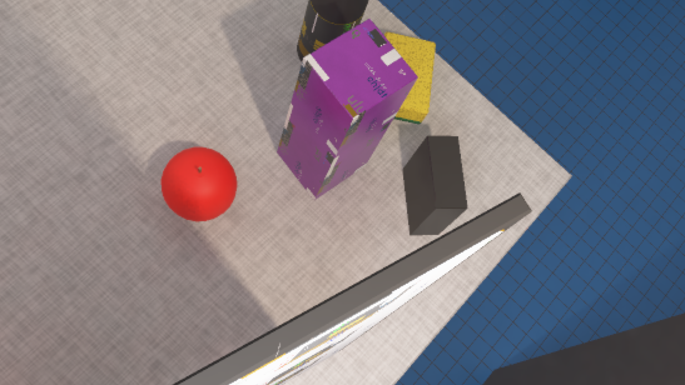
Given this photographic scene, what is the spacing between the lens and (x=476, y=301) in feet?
4.98

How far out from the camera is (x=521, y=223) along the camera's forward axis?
2.711 feet

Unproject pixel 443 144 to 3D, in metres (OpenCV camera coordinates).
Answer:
(0.099, -0.047, 0.735)

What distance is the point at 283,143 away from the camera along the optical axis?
76.4 cm

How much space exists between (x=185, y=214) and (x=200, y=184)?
0.04 m

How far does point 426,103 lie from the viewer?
818mm

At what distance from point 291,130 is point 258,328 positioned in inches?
7.70

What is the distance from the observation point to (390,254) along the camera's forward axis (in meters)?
0.79

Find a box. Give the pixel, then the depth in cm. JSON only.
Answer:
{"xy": [343, 106], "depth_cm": 60.3}

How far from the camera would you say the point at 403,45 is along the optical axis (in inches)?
32.95

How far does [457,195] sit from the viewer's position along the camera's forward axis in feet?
2.36

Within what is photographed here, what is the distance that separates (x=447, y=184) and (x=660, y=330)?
402mm

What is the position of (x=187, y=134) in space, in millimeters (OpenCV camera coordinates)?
(-162, -61, 787)

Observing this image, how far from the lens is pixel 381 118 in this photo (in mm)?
665
